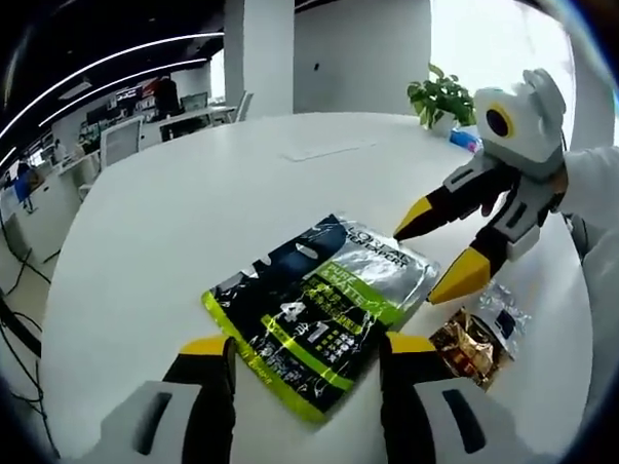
how far away is the small gold packet at pixel [466, 348] from the camera in this shot
Report lengths in inches.
Around 4.2 inches.
How far away from the viewer does the potted plant at pixel [442, 97] sit (inches)?
Around 27.1 inches.
From this vantage point, how far off is the round white table at pixel [181, 217] (inches)?
Around 9.0 inches.
Q: distance between the small gold packet at pixel [466, 348] and the round white table at pixel [181, 217] (inches)?
Around 12.1 inches.
What depth would a depth sensor at the camera report for pixel [165, 119] (inches)?
Around 73.7 inches.
How far is the big flat pouch at pixel [319, 314] to the potted plant at pixel [442, 97] (inches)?
Around 40.8 inches.
How far back from the lens is the big flat pouch at pixel [319, 314] (inches)?
Around 5.3 inches.
how far away is pixel [343, 107] from the camera in this shot
Report lengths in inches.
Around 109.2 inches.
